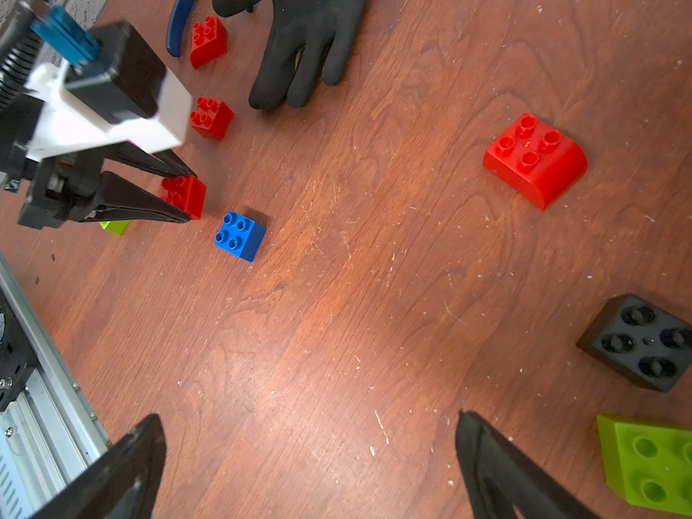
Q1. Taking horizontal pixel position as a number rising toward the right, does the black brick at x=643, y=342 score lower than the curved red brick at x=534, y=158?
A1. No.

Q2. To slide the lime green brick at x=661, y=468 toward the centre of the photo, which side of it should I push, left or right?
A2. Right.

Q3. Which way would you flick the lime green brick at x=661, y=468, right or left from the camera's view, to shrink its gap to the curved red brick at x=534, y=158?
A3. Left.

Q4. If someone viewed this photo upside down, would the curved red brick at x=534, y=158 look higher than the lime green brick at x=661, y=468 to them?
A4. No.

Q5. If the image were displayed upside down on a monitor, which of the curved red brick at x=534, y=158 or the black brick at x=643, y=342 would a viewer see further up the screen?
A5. The black brick.

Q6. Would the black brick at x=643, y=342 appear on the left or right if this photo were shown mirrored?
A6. Left.

